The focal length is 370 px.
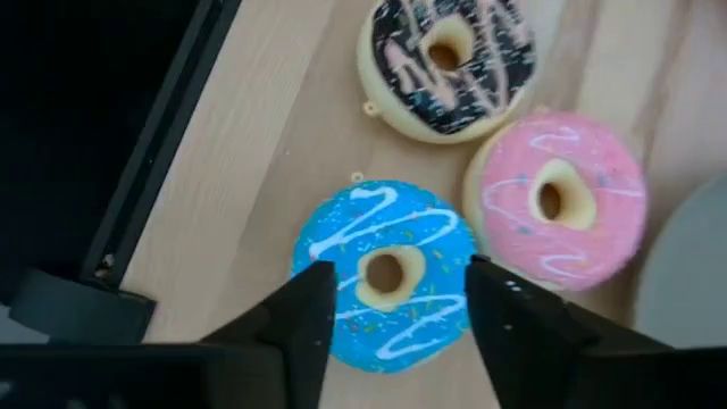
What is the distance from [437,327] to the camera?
0.457 ft

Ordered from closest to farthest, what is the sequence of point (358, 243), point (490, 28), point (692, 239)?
point (358, 243)
point (490, 28)
point (692, 239)

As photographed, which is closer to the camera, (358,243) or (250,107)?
(358,243)

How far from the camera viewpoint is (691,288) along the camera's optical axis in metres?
0.179

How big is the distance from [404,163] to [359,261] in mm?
63

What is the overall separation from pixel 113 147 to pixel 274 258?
3.63 inches

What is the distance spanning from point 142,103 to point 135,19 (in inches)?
1.68

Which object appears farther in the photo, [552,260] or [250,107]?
[250,107]

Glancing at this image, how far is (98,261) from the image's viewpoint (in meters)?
0.166

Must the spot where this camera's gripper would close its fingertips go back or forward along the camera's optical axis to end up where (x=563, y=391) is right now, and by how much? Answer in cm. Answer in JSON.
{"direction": "back", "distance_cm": 5.0}

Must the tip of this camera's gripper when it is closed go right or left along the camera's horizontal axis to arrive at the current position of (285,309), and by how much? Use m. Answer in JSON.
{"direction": "left", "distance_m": 0.026}

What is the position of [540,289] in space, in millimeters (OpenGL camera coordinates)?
(37, -17, -78)

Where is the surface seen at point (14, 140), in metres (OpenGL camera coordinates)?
(-0.162, 0.030, -0.169)

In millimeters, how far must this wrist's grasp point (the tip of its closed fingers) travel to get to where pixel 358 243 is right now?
32

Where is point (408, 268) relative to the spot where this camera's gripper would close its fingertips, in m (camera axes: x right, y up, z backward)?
(0.006, -0.006, -0.037)

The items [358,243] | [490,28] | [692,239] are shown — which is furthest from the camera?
[692,239]

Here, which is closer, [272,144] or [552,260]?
[552,260]

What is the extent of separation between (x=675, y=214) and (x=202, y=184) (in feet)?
0.750

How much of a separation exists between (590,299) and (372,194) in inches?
4.94

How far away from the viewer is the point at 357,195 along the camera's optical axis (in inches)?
5.53

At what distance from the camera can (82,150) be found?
0.171m

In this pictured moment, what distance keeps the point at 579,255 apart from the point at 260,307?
0.436 ft

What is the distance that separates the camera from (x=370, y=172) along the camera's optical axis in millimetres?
179

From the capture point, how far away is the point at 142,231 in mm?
169

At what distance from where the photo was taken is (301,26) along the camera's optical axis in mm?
183

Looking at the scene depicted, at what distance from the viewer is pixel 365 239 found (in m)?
0.138

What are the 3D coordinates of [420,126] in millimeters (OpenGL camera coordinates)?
(24, 35, -161)
